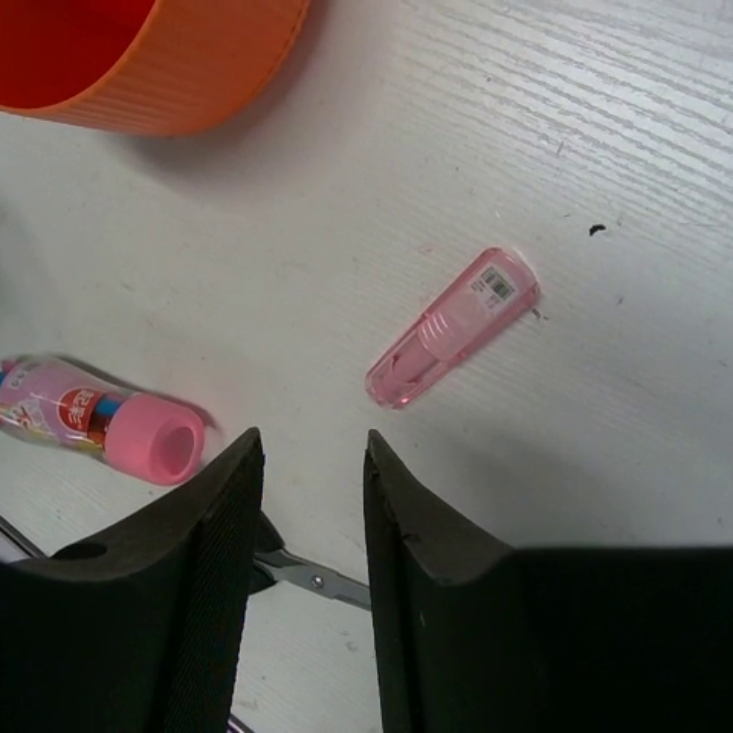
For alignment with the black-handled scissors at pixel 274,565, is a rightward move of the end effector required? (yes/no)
no
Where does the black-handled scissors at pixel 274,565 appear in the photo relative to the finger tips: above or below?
below
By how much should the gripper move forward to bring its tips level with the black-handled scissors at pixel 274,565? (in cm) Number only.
4.0
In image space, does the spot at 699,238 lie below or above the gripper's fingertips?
above
